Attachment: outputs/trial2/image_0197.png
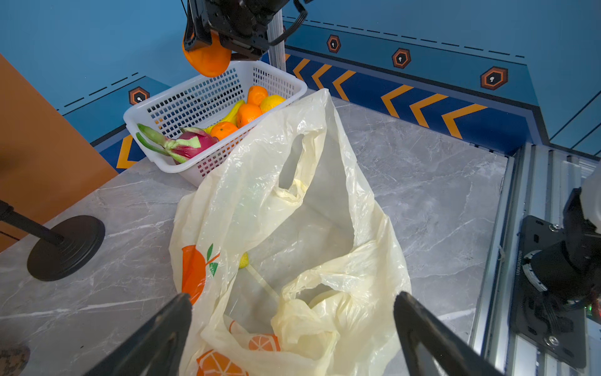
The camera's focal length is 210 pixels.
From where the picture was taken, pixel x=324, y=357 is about 18 cm away.
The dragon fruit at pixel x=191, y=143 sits 38 cm from the camera.
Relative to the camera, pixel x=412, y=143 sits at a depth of 50 cm.
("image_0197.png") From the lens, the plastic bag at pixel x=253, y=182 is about 24 cm away.
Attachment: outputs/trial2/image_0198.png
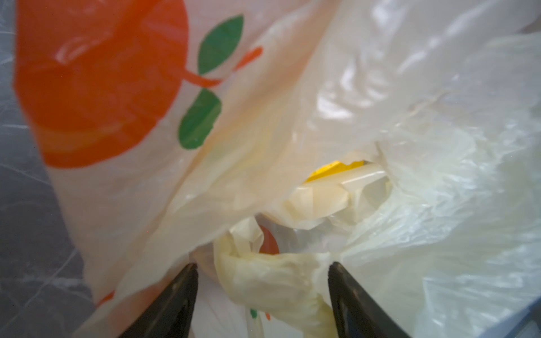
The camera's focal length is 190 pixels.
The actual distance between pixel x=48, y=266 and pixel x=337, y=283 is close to 19 cm.
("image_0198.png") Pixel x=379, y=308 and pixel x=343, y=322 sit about 2 cm from each other.
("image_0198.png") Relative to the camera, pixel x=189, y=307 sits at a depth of 8 cm.
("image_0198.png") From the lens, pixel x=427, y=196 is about 8 cm away.
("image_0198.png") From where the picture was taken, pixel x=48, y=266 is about 13 cm away.
